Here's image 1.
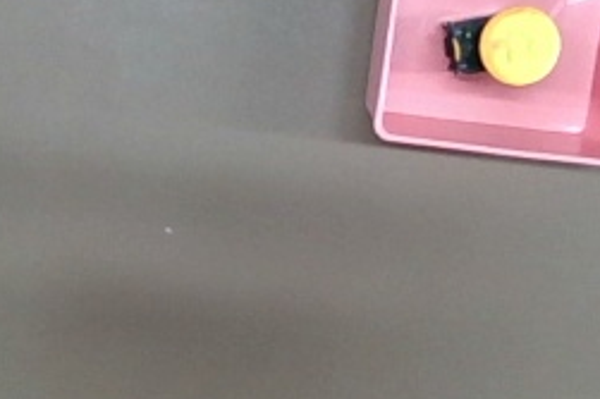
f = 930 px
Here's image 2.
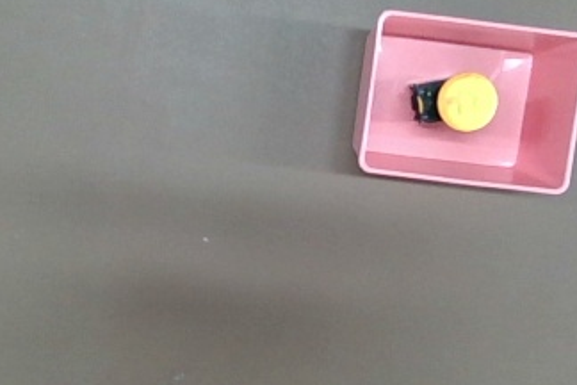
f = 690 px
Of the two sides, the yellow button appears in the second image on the right.
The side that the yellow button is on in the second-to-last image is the right.
